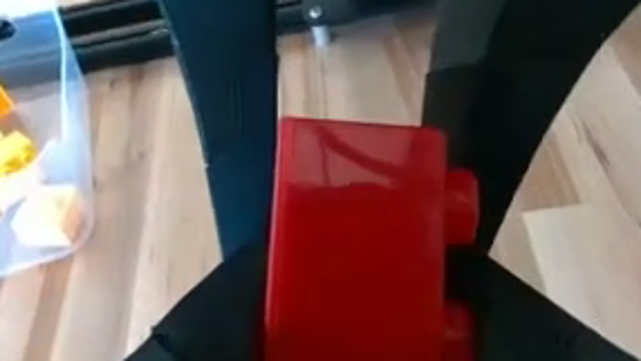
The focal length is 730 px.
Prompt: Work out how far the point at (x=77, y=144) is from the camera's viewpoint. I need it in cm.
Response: Estimated at 46.2 cm.

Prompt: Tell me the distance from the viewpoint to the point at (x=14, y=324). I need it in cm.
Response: Close to 41.9 cm.

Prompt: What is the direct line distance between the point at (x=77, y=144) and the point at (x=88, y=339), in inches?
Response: Approximately 5.1 in.

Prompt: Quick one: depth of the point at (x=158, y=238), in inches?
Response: Estimated at 17.4 in.

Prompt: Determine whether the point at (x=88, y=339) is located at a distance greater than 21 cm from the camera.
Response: Yes.

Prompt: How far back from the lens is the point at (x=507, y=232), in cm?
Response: Estimated at 40.1 cm.

